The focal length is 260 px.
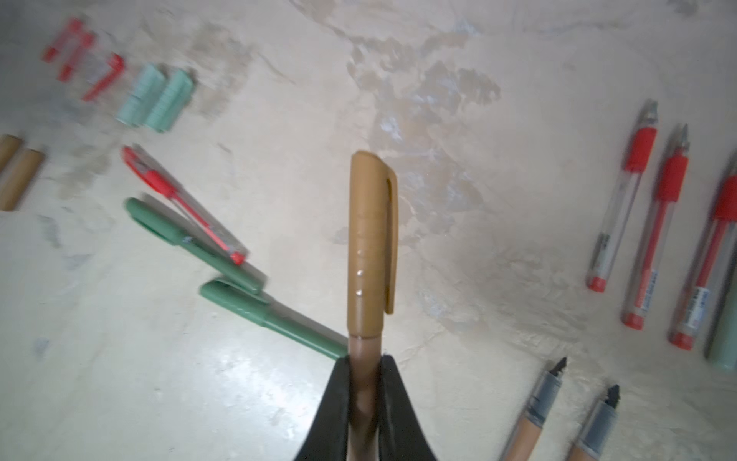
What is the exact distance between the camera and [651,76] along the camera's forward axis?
19.5cm

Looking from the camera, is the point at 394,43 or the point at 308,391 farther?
the point at 394,43

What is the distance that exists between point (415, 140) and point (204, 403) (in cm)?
25.1

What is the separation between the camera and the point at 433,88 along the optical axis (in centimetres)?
21.4

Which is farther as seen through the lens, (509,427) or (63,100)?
(63,100)

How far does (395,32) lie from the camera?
0.740ft

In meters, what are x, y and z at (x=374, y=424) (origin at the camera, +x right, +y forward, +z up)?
(0.003, 0.081, -0.057)

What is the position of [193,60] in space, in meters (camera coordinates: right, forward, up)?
(-0.162, 0.246, 0.148)

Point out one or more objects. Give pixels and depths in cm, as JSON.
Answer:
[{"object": "bronze-gold pen", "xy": [361, 379], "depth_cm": 8.2}]

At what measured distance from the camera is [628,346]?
6.74 inches

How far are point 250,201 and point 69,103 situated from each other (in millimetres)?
220

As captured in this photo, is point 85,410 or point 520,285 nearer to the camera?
point 520,285

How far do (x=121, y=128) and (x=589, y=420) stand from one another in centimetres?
43.1

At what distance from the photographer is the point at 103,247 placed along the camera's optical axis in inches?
8.95

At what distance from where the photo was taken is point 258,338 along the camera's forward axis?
199 mm

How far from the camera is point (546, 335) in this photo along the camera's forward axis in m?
0.178

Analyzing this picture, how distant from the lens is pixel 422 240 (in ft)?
0.644

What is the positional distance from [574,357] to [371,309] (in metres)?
0.174
